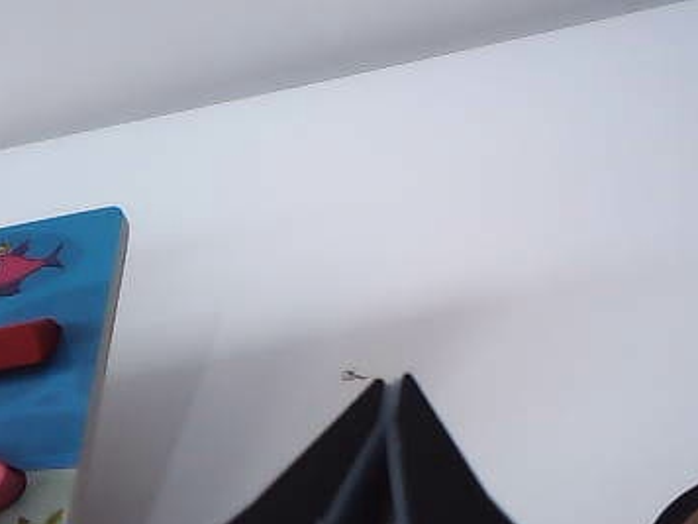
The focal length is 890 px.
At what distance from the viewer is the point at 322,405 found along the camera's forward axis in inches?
11.86

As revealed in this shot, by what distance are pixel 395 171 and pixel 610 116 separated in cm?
10.6

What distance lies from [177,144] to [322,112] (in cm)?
8.8

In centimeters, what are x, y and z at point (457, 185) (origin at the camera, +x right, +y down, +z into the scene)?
(4.9, -3.4, 39.8)

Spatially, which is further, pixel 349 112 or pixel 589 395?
pixel 349 112

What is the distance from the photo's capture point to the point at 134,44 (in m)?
0.581

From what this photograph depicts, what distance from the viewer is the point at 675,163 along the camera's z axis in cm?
36.0

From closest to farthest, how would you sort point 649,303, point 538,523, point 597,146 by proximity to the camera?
point 538,523, point 649,303, point 597,146

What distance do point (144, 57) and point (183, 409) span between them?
32.9 cm

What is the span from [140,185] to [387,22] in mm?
186

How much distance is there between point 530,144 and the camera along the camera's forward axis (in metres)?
0.412

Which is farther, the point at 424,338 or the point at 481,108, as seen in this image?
the point at 481,108

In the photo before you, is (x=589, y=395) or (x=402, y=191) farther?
(x=402, y=191)

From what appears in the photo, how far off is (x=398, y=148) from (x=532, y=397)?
0.663ft

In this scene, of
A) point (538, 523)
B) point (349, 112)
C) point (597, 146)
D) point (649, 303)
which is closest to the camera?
point (538, 523)

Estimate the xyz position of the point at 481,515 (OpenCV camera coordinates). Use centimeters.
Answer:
(1.2, 2.3, 8.2)

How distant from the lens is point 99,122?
613 mm

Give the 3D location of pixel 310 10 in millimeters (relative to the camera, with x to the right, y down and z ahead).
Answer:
(-24, -157, 560)

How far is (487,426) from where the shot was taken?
0.888 ft

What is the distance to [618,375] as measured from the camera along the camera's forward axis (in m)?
0.271

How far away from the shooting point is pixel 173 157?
0.516 meters

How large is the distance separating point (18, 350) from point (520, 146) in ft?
0.785

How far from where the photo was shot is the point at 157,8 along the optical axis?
22.31 inches
